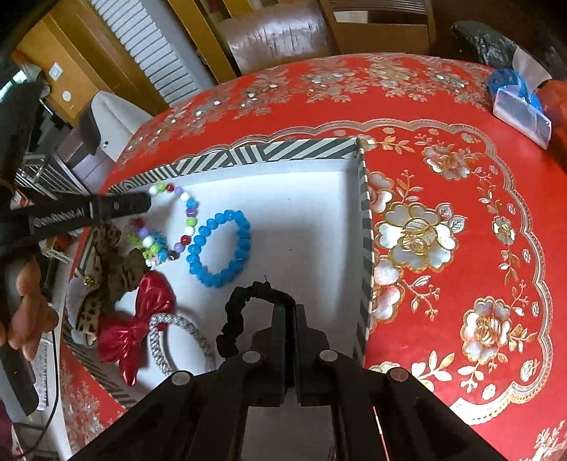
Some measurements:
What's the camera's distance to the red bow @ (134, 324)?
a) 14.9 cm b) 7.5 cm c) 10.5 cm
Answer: a) 14.9 cm
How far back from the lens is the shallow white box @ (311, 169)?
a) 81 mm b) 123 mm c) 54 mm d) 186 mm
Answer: d) 186 mm
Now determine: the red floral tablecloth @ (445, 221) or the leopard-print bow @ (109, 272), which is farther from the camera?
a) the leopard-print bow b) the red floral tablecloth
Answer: a) the leopard-print bow
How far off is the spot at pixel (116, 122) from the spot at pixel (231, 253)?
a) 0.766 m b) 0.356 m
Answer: a) 0.766 m
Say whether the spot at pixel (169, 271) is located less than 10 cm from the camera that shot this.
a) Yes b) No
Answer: b) No
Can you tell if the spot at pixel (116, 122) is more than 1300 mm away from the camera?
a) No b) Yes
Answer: a) No
